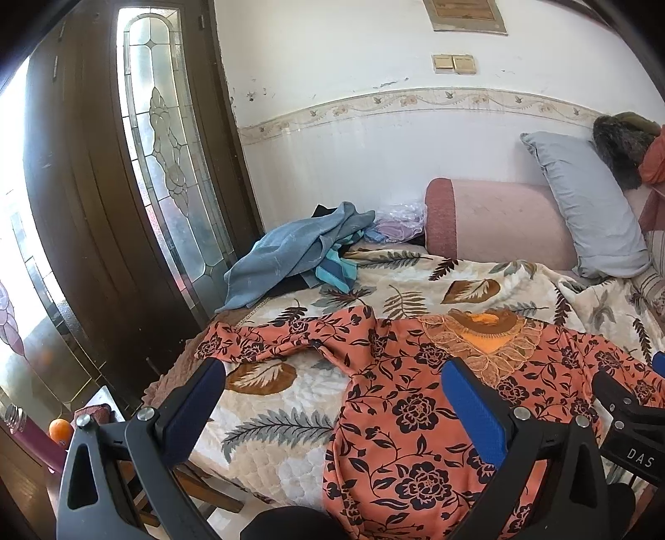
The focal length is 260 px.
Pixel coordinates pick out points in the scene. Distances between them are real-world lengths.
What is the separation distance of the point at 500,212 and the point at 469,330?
1.481 ft

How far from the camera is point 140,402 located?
2.249 ft

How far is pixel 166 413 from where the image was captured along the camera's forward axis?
0.06 meters

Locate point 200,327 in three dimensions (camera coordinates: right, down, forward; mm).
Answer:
(-565, 178, 993)

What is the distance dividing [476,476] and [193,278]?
3.610ft

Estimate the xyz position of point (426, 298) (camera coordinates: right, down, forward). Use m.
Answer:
(0.230, 0.030, 0.594)

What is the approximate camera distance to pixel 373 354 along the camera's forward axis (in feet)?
1.48

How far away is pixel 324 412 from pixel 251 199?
1.13 metres

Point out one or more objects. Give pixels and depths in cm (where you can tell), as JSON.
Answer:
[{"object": "pink bolster", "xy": [499, 220], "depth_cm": 65.4}, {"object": "glass-panelled door", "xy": [166, 166]}, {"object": "leaf-patterned bedspread", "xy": [291, 416], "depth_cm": 38.0}]

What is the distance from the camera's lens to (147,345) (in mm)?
738

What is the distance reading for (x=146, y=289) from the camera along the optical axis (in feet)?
2.42

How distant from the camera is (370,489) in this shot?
0.26m

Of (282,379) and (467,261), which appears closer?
(282,379)

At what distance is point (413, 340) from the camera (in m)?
0.48

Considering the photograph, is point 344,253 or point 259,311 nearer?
point 259,311

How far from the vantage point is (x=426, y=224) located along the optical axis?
793mm

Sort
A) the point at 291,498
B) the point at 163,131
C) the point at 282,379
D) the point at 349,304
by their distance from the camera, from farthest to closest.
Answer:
the point at 163,131, the point at 349,304, the point at 282,379, the point at 291,498

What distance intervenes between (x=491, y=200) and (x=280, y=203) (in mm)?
1008
